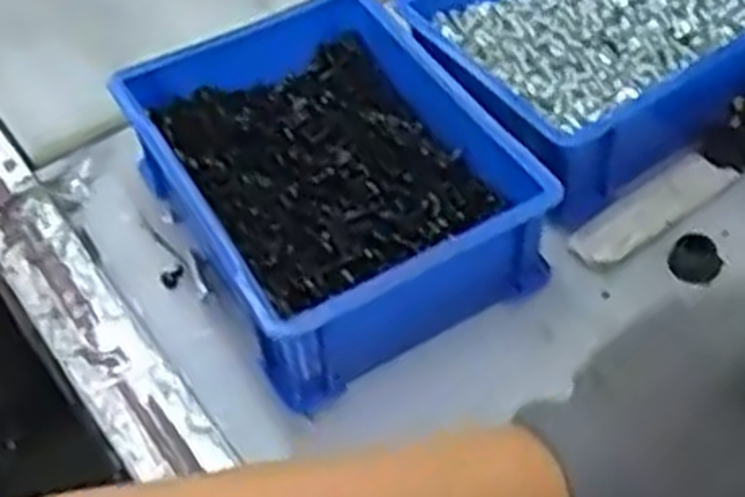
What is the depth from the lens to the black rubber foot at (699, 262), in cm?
54.3
